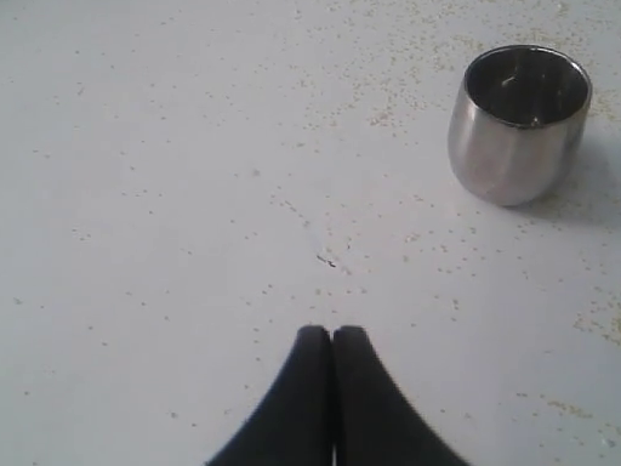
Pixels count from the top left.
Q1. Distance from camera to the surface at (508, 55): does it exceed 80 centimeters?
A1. no

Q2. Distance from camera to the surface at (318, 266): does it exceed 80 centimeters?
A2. no

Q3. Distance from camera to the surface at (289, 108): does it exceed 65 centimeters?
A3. no

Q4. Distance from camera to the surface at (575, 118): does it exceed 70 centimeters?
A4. no

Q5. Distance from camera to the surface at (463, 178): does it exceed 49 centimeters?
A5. no

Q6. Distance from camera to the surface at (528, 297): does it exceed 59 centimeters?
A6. no

